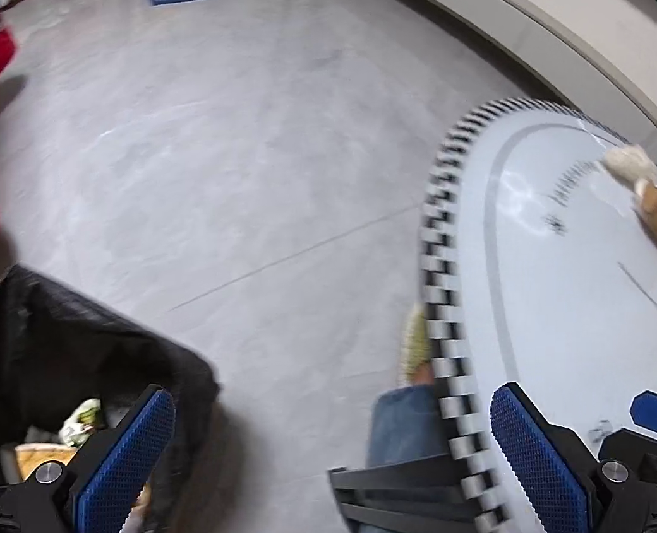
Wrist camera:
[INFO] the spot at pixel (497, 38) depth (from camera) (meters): 1.335
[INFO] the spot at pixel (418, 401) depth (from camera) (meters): 0.517
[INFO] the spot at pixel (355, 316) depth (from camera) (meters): 0.689
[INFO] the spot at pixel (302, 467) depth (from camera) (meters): 0.530
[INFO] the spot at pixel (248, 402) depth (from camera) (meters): 0.569
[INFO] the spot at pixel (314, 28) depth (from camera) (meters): 1.320
